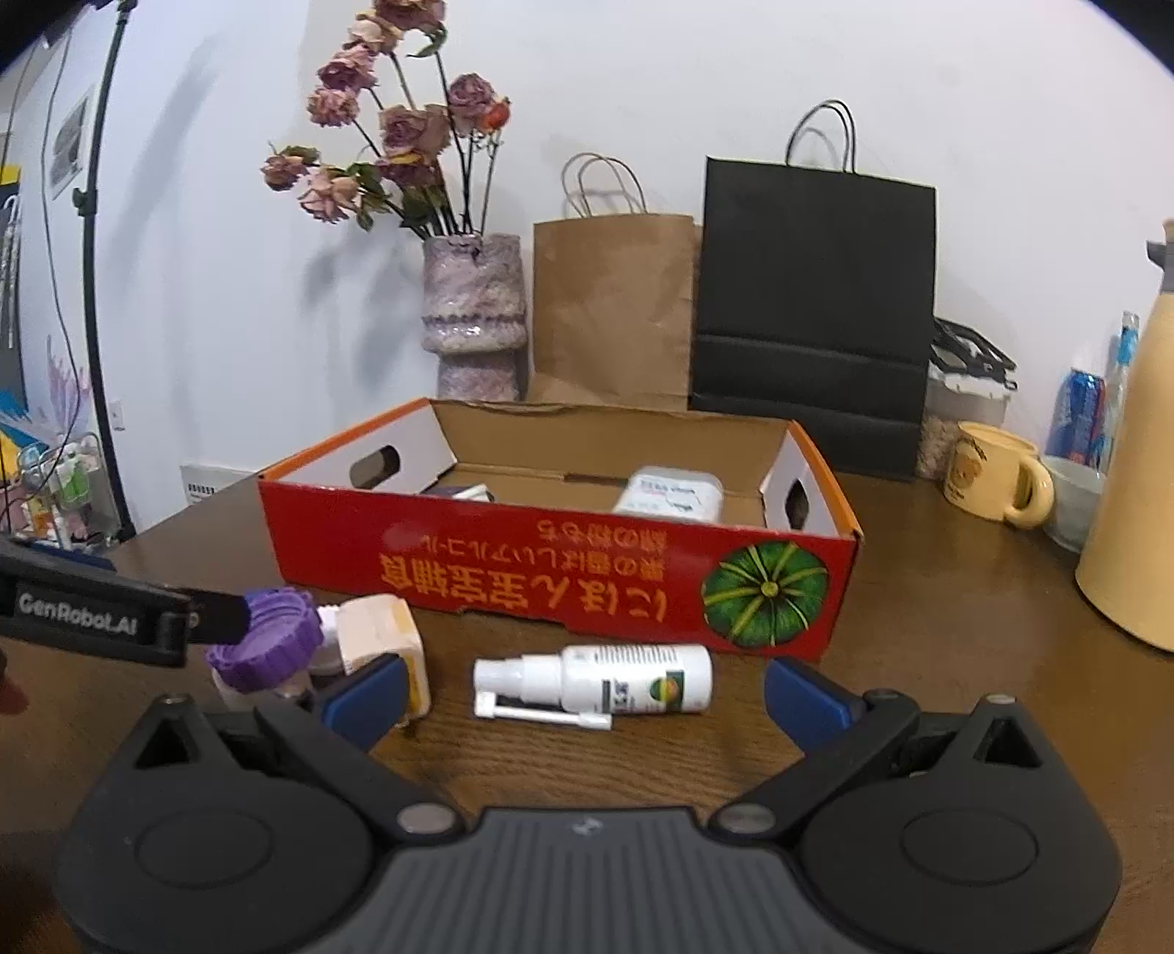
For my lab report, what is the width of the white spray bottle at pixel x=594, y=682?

I'd put it at 35 millimeters.

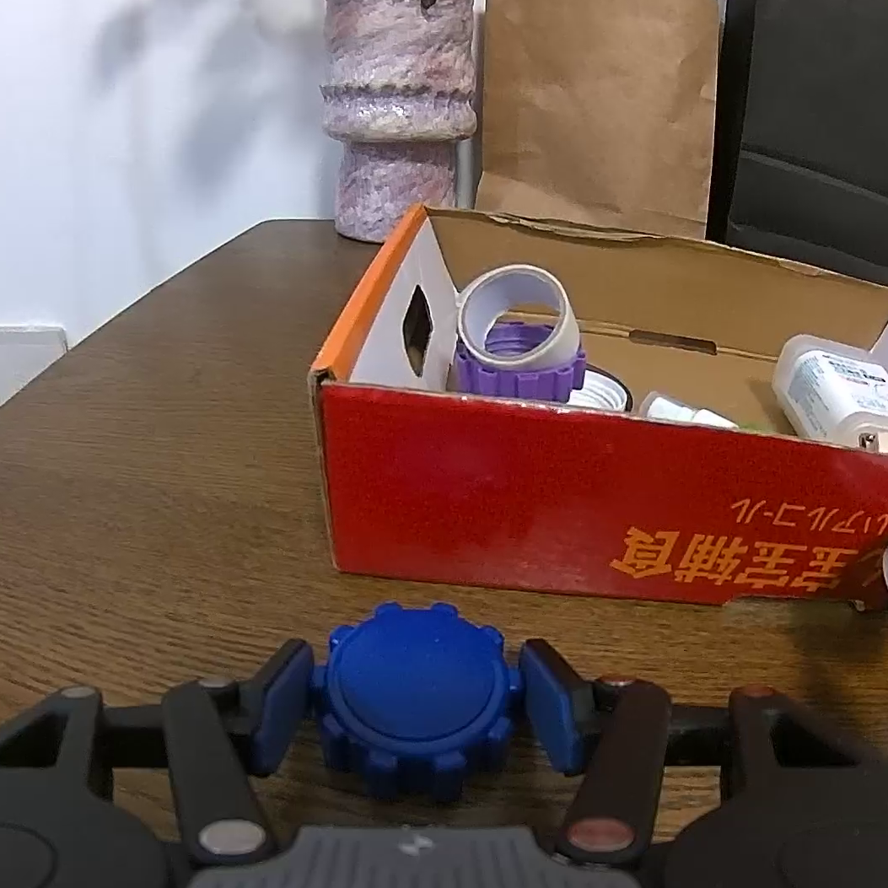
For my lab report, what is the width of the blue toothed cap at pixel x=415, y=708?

I'd put it at 44 millimeters.

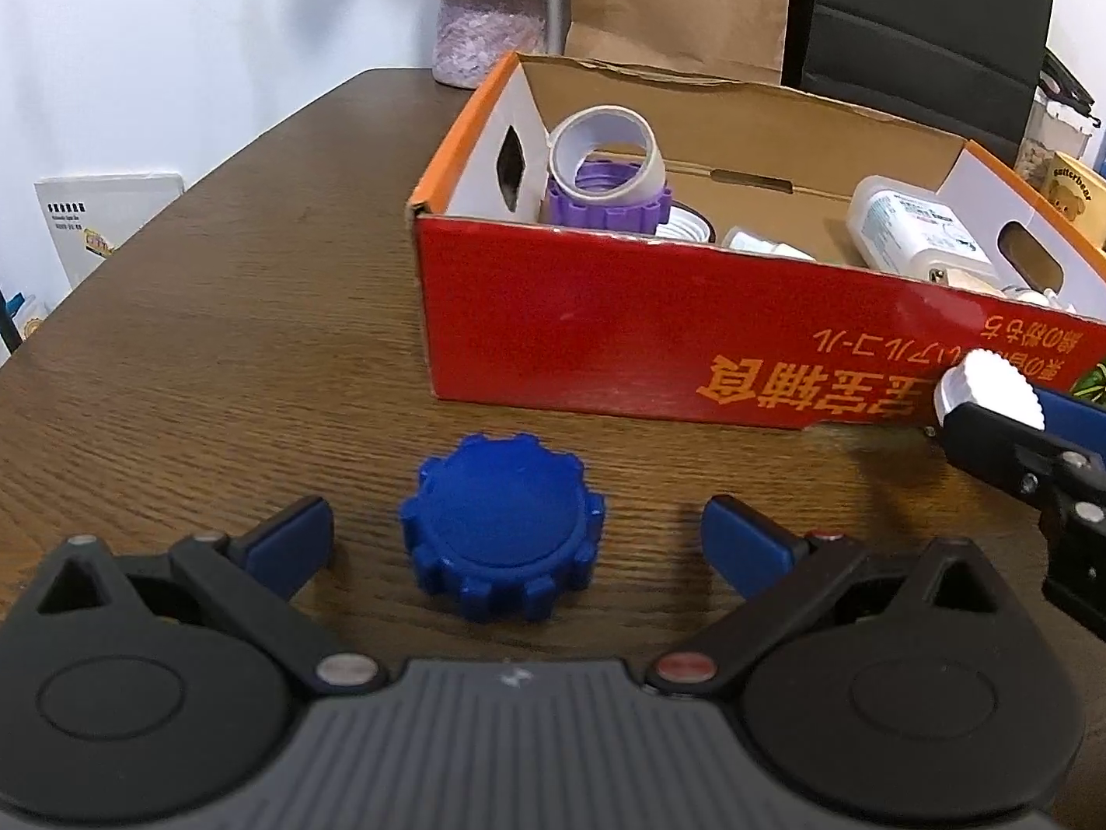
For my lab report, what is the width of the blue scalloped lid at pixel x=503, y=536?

I'd put it at 53 millimeters.

